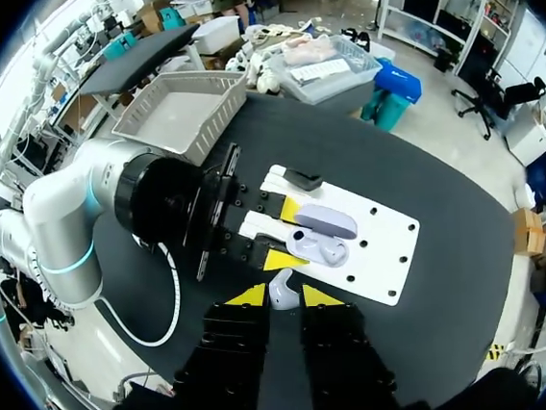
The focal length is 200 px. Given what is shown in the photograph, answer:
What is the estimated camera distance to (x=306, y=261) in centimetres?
15.6

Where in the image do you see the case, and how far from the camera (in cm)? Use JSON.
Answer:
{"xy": [317, 248], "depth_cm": 14.6}

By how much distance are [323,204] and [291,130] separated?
180 millimetres

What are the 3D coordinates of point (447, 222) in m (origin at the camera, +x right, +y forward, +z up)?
(0.350, 0.296, -0.034)

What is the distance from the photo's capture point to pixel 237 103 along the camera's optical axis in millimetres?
433

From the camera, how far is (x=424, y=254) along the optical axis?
0.29 meters

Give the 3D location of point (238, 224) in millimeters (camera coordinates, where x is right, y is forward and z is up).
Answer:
(-60, 354, -35)

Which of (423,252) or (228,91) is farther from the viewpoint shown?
(228,91)

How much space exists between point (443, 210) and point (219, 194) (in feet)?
1.36

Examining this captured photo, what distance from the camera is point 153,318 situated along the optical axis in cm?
31.5

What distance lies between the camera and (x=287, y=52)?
725mm

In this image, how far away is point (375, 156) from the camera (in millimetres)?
363

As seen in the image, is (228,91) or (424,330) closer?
(424,330)

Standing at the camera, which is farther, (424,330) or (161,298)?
(161,298)

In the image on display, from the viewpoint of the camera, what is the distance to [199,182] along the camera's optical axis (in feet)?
0.57

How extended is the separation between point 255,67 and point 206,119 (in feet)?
2.15

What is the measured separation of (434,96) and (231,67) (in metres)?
1.96

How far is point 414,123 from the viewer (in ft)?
4.12
